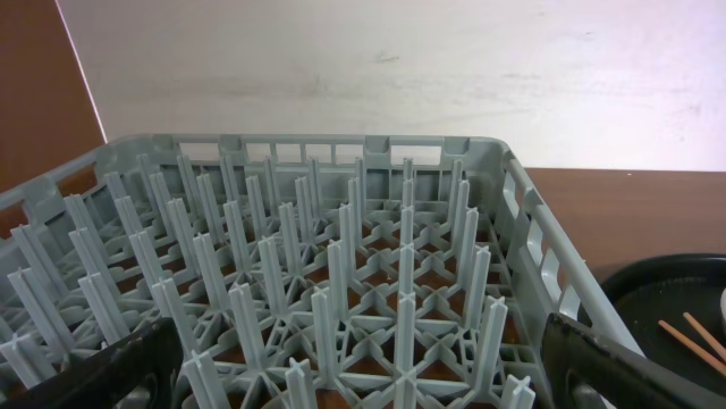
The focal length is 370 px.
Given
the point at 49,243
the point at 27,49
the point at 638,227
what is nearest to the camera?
the point at 49,243

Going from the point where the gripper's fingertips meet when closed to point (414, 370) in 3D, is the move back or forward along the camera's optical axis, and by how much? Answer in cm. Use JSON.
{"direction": "forward", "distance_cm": 16.4}

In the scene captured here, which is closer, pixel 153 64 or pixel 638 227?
pixel 638 227

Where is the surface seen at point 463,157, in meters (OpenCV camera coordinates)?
(0.116, -0.057, 0.430)

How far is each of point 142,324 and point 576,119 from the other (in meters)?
0.61

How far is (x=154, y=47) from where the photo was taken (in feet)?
1.85

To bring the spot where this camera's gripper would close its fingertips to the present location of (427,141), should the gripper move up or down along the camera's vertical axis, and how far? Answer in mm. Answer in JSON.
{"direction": "up", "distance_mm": 110}

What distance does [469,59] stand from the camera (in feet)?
1.75

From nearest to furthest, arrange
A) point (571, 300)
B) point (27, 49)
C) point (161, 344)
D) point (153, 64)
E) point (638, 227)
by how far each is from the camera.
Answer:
point (161, 344)
point (571, 300)
point (638, 227)
point (27, 49)
point (153, 64)

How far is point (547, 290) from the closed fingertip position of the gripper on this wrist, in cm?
21.4

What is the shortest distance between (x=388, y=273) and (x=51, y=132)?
1.734ft

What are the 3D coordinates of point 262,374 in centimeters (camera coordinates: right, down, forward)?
(-7.3, 12.1, 26.3)

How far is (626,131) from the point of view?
0.56m

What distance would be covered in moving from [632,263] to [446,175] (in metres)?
0.21

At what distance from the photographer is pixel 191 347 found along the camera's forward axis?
0.931 ft

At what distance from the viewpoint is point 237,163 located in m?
0.48

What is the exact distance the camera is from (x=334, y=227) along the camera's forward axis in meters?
0.43

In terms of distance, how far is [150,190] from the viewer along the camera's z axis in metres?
0.46

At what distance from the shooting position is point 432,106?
1.888 ft

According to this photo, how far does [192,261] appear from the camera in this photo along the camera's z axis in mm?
371

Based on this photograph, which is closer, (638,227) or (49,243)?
(49,243)

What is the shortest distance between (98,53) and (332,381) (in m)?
0.63

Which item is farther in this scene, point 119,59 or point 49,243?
point 119,59

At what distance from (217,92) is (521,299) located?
0.53 meters

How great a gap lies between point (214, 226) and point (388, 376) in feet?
0.89

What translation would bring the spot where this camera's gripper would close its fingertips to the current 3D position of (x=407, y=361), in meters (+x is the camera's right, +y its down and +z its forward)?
(0.032, 0.076, 0.164)

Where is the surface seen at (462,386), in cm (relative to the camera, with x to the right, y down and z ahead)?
(6.7, 12.3, 25.0)
